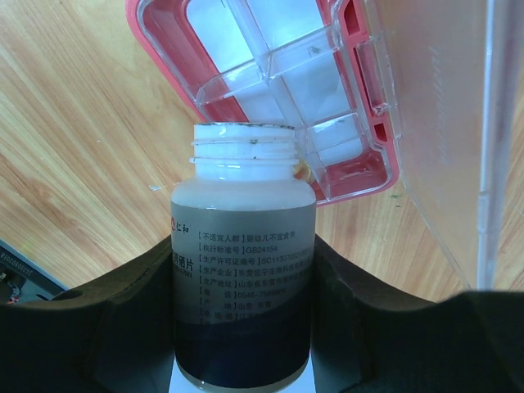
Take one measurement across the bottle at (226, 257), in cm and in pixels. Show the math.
Real size ≈ 4.6 cm
Edge pixels: (173, 257), (312, 257)
Apparent size = 312 − 173 = 139 px
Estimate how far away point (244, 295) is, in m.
0.094
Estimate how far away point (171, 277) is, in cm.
11.0
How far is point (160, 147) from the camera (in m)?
0.159
